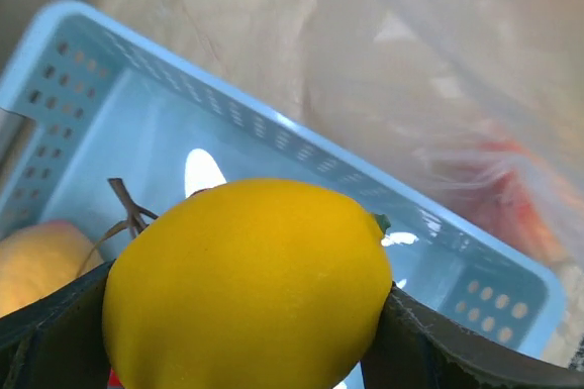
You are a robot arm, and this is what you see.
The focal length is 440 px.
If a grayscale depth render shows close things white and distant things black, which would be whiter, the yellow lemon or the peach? the yellow lemon
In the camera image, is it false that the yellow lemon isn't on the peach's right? yes
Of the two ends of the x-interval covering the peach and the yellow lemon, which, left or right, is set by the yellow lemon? right
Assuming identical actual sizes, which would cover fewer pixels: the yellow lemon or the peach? the peach
